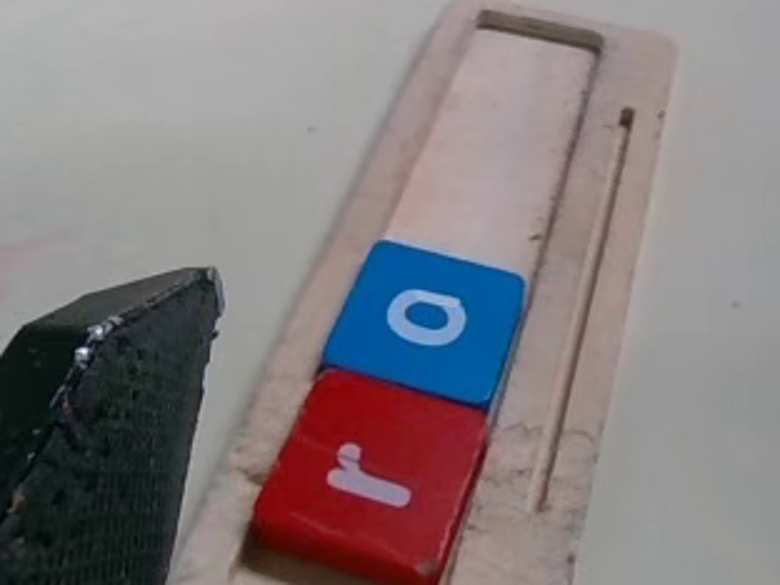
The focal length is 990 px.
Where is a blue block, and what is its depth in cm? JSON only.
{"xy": [431, 318], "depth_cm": 17.9}
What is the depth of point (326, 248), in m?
0.20
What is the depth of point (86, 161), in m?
0.21
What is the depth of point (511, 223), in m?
0.20
